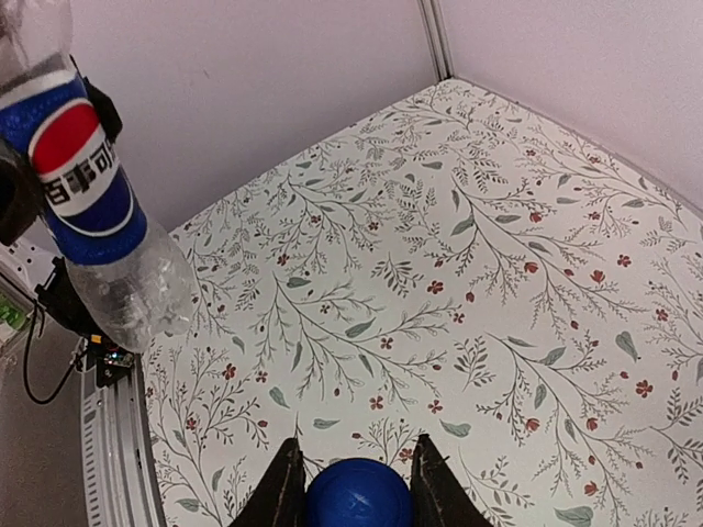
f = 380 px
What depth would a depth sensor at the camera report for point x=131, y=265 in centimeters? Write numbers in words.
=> fourteen centimetres
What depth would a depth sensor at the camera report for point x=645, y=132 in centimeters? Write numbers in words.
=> thirty-seven centimetres
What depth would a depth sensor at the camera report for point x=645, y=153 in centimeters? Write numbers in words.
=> thirty-nine centimetres
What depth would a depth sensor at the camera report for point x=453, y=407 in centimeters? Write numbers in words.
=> thirty centimetres
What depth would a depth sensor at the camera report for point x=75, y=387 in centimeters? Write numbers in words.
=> forty-six centimetres
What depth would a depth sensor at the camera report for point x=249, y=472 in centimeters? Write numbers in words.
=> thirty-two centimetres
